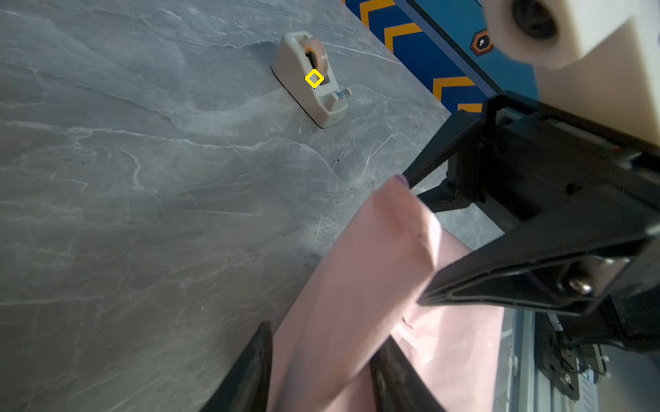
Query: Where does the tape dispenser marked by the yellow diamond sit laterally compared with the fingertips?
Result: 0.006 meters left.
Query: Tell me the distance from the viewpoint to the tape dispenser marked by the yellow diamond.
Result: 0.304 meters.
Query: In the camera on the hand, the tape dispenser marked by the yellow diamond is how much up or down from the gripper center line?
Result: 0.087 meters up.
